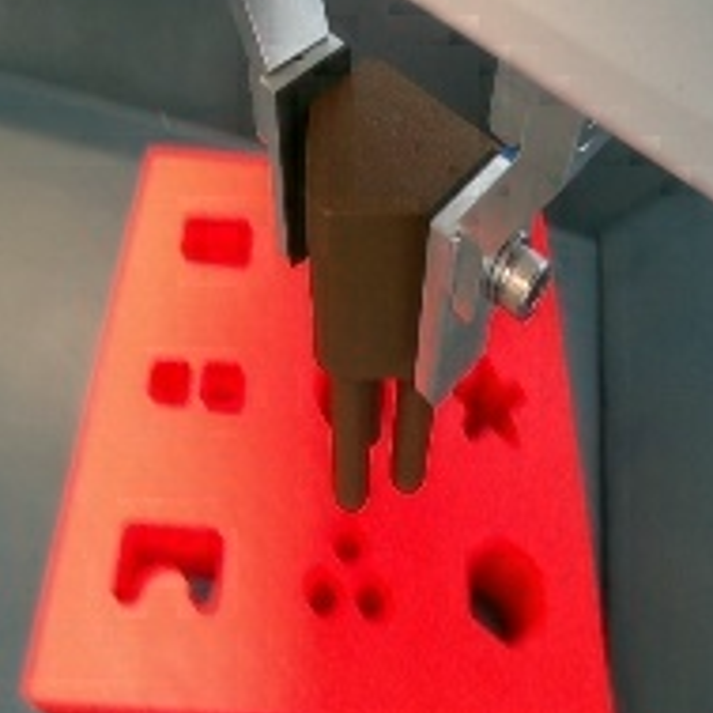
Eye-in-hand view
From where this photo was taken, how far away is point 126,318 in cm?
It's about 29.1 centimetres away.
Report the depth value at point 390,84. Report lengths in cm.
15.3 centimetres from the camera.
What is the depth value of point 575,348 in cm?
37.1 centimetres or so.
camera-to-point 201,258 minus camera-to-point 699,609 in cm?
Point 201,258 is farther by 7.4 centimetres.
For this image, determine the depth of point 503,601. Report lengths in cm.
It's 28.1 centimetres away.
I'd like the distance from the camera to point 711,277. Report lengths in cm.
It's about 33.4 centimetres away.
